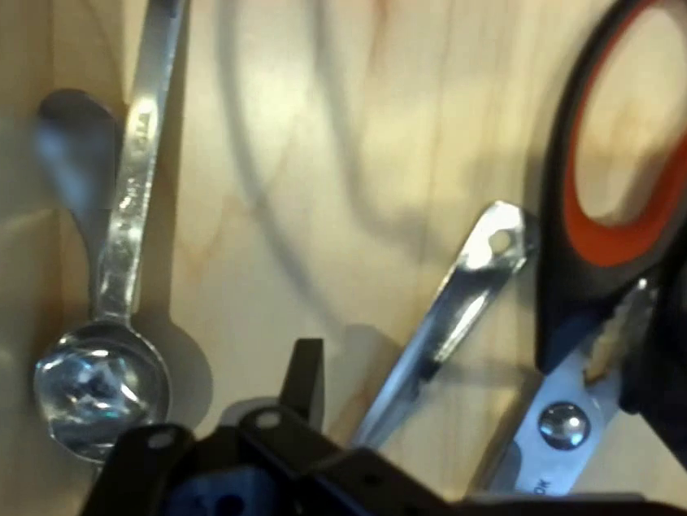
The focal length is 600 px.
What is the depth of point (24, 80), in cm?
17.3
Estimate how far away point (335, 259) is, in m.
0.186
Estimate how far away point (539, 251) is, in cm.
17.4
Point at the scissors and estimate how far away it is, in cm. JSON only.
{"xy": [601, 282], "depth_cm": 16.0}
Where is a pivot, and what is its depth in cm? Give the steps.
Location: (563, 426)
Endpoints: (549, 406), (578, 446)
Apparent span = √((578 - 549)² + (446 - 406)²) = 49 px
Real span ≈ 1.6 cm
Distance from the camera = focal length × real span / apparent span = 600 × 1.6 / 49 = 19.6 cm
